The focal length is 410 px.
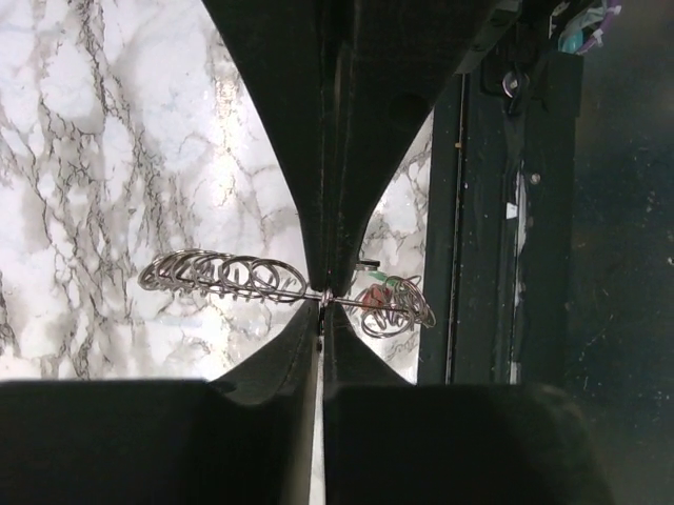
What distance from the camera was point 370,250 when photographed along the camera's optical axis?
0.400 metres

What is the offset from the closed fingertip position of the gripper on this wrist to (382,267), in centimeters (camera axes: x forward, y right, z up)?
(25.2, 4.8, 0.9)

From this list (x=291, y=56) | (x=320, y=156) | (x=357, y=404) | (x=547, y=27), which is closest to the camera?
(x=357, y=404)

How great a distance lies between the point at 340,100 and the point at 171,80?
0.347 m

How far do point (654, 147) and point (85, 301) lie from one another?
1.969 feet

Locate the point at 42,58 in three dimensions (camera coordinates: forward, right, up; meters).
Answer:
(0.352, -0.256, 0.172)

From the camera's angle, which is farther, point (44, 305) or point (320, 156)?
point (44, 305)

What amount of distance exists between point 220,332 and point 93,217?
0.151 metres

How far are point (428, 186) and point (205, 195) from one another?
21.3 centimetres

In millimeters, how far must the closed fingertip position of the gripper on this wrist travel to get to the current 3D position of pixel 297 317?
25

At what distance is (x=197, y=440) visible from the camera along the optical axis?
3.2cm

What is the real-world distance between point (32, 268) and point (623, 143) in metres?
0.598

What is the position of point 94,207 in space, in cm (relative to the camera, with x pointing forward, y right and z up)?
(35.8, -21.5, 4.4)

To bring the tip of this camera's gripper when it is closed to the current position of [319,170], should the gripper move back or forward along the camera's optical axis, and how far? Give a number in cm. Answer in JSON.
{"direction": "back", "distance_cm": 4.9}

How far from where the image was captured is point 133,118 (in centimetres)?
36.4

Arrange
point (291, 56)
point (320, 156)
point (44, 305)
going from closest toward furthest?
point (291, 56) < point (320, 156) < point (44, 305)

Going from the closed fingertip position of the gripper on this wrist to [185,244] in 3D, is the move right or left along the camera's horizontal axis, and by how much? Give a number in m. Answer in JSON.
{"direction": "left", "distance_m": 0.132}

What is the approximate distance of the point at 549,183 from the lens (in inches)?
16.91

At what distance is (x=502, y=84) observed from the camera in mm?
419

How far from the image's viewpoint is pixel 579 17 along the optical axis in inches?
17.20

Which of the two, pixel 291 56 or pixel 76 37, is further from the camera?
pixel 76 37

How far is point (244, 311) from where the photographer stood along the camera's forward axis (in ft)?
1.246

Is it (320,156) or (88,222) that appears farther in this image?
(88,222)

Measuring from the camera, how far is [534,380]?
1.397 ft

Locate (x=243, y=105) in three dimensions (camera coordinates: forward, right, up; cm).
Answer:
(38.0, -8.9, 14.0)

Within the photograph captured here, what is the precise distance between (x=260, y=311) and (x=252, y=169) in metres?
0.132

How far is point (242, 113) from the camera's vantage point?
38.0 cm
